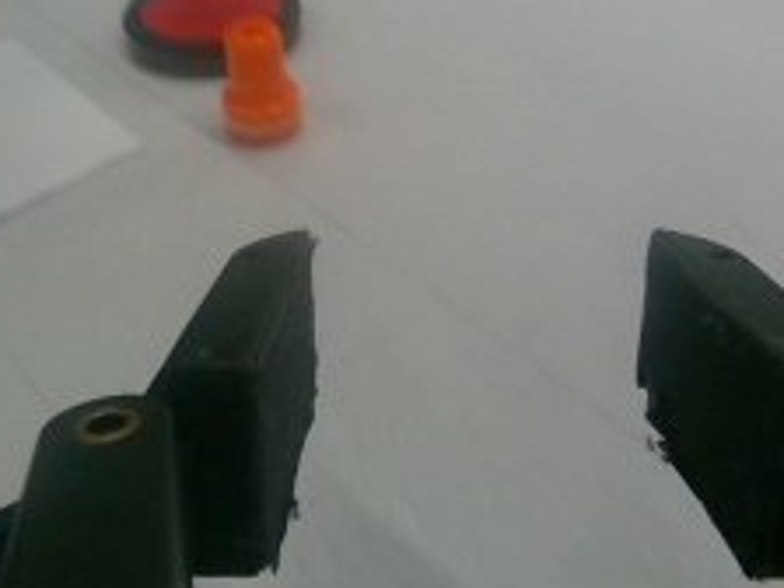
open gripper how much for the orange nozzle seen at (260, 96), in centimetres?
2.0 centimetres.
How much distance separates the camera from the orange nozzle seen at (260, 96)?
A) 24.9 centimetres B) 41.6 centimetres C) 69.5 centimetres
A
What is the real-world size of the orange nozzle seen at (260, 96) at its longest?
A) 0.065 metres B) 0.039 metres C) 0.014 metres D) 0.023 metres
B
